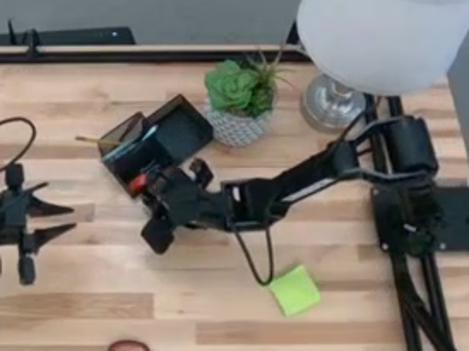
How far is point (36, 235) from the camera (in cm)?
82.8
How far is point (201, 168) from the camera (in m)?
1.00
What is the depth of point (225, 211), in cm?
86.1
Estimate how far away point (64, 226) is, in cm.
86.5
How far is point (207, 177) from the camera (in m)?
1.01
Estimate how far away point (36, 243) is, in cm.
82.7
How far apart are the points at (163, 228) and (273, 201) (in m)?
0.21
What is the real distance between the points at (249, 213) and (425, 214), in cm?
29.7
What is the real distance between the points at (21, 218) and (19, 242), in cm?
7.4
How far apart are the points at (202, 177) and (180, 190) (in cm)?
15.0
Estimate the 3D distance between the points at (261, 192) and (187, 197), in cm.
11.4
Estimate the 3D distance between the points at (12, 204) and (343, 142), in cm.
46.8
